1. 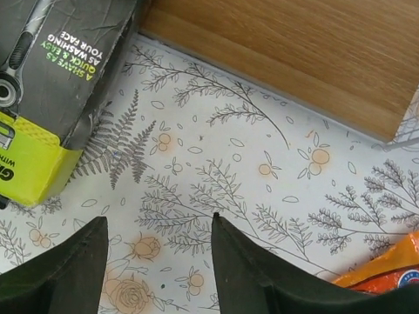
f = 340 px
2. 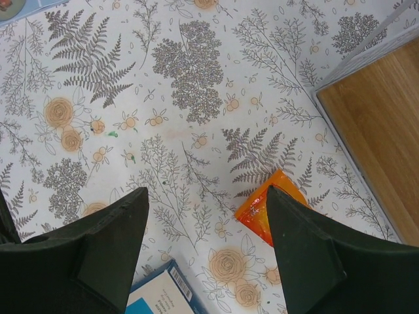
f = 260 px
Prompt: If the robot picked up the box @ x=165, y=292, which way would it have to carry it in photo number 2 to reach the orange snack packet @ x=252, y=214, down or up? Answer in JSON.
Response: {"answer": "up"}

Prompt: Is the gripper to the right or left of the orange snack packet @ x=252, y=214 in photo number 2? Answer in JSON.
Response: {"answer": "left"}

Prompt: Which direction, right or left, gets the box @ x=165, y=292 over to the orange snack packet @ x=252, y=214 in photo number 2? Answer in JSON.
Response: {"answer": "right"}

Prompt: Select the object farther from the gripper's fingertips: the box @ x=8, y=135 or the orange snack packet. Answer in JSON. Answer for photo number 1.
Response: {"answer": "orange snack packet"}

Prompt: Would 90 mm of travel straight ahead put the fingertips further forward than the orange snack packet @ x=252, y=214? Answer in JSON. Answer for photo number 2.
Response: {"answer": true}

